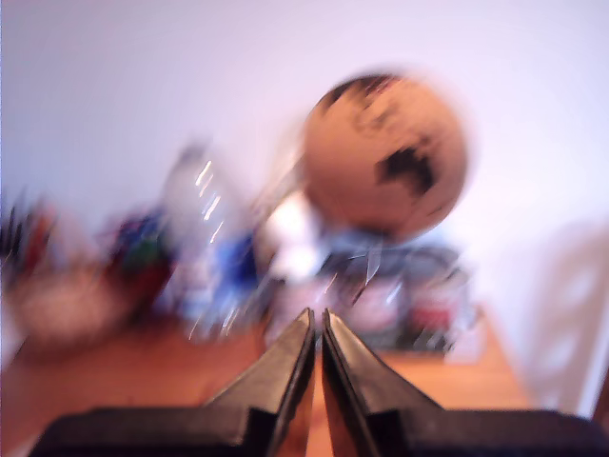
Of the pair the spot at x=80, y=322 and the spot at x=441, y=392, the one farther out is the spot at x=80, y=322.
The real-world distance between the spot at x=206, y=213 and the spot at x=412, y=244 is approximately 35.5 cm.
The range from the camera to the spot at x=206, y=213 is 71.5 cm.
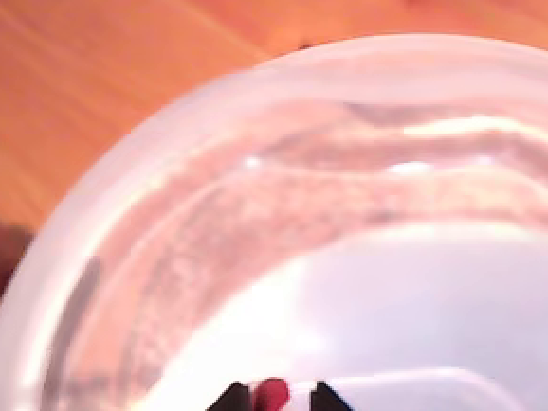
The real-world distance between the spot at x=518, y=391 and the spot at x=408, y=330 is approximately 3.1 cm.
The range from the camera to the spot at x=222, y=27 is 32.1 cm.
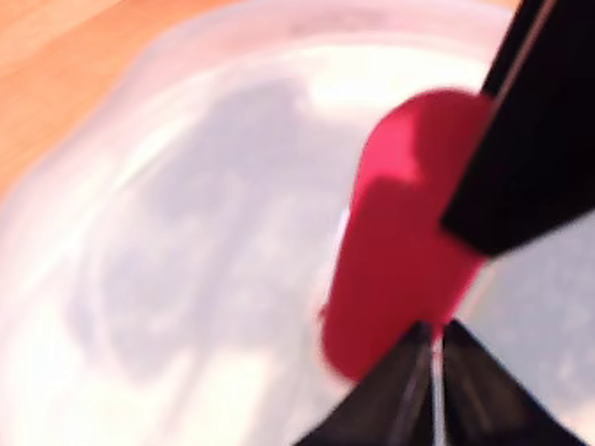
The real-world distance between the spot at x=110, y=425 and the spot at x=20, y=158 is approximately 9.3 cm.
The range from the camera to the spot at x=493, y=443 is 9.0 cm.
